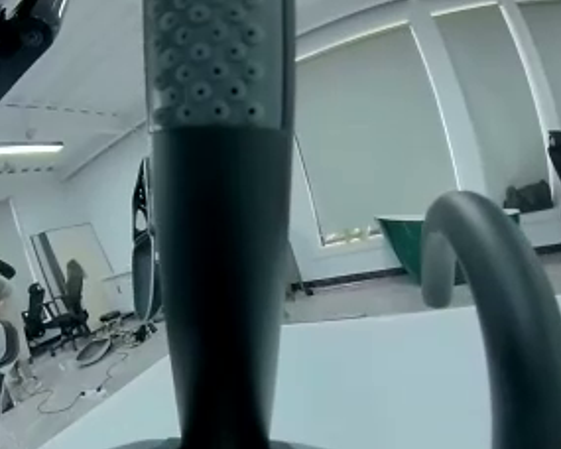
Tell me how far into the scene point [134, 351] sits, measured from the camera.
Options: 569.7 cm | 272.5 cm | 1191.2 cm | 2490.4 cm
272.5 cm
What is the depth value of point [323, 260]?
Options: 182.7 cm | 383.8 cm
383.8 cm
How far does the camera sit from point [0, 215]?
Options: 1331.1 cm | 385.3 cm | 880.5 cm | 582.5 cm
385.3 cm
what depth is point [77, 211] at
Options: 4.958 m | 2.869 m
4.958 m
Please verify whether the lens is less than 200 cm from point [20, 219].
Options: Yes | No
No
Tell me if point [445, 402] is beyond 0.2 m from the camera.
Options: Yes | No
Yes
